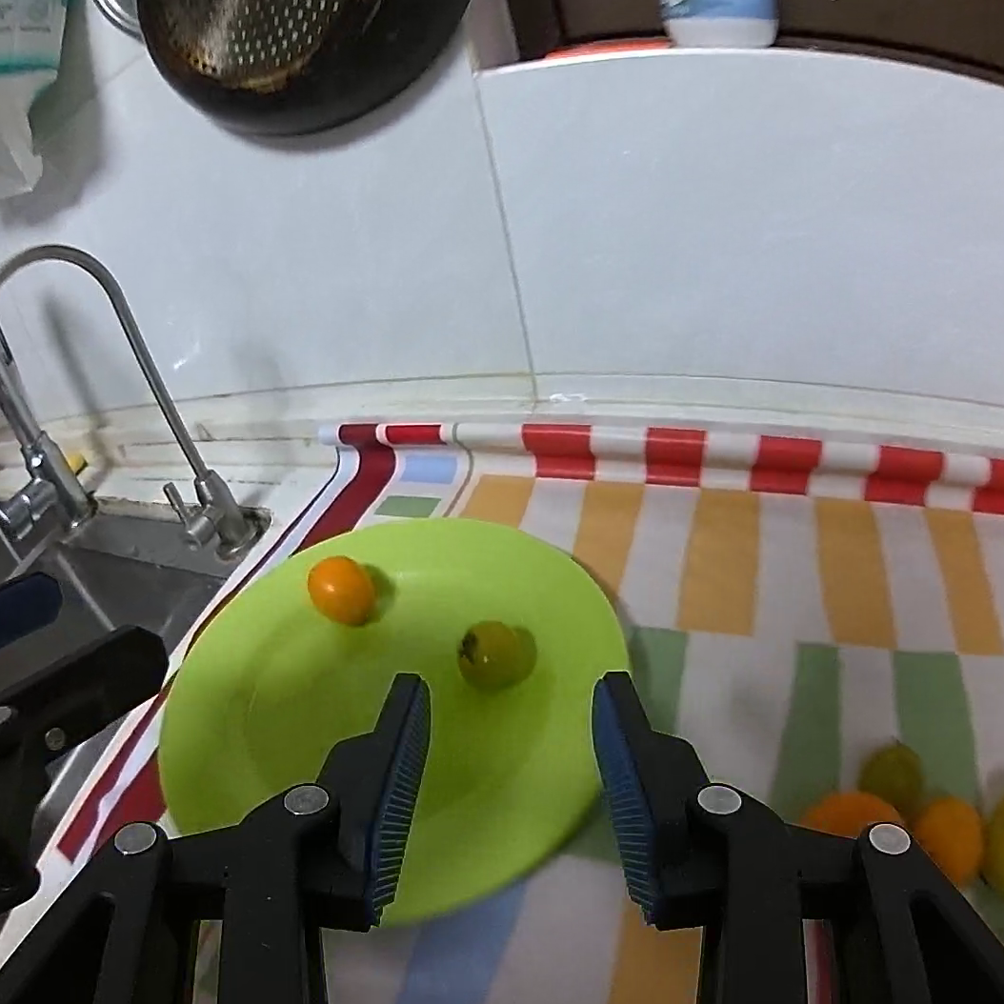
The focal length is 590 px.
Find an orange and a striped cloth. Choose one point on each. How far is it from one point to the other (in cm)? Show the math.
Orange: pixel (340, 588), depth ≈ 28.3 cm
Striped cloth: pixel (816, 600), depth ≈ 25.8 cm
Gap across the image ≈ 23.4 cm
Depth gap = 28.3 - 25.8 = 2.5 cm
Distance = √(gap across the image² + depth gap²) = √(23.4² + 2.5²) = 23.5 cm
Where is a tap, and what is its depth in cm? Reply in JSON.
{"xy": [218, 518], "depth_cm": 38.3}
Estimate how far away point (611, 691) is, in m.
0.112
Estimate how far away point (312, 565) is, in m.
0.316
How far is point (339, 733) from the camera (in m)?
0.244
